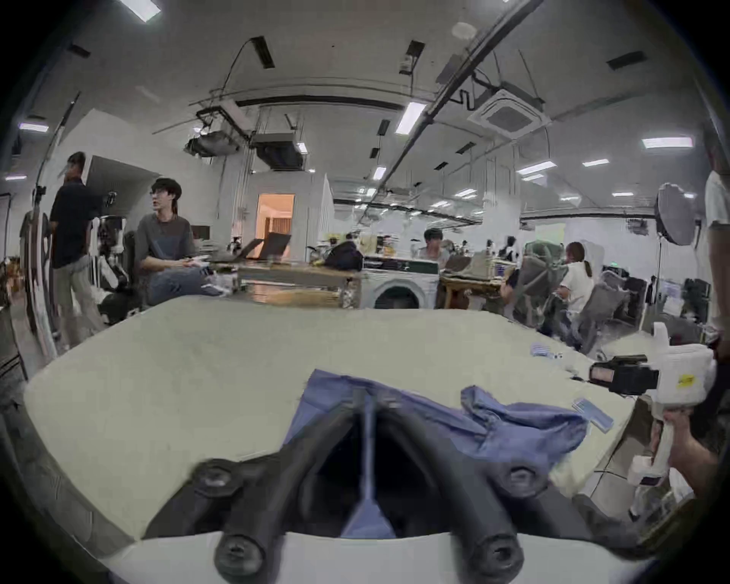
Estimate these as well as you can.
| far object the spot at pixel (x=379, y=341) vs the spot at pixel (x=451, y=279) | spot at pixel (x=451, y=279) |
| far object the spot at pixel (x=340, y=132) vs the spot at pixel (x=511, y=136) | spot at pixel (x=340, y=132) |
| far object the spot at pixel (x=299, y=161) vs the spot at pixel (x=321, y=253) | spot at pixel (x=299, y=161) |
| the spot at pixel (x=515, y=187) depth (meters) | 5.52 |
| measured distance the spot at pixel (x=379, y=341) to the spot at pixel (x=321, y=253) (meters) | 1.06 |
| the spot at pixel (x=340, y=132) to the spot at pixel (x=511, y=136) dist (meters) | 5.88 |
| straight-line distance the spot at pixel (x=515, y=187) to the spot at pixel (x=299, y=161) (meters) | 6.84 |
